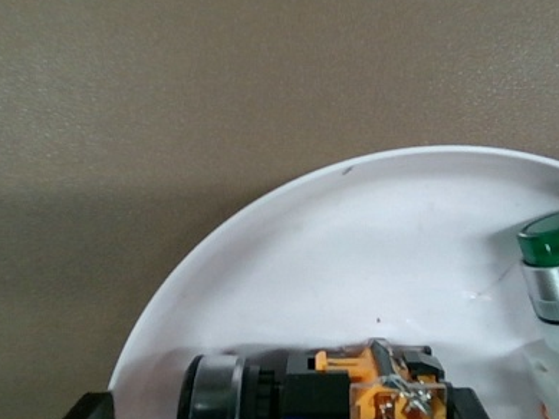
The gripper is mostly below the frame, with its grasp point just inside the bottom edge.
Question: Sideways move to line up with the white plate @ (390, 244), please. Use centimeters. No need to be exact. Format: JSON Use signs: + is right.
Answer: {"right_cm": 3}

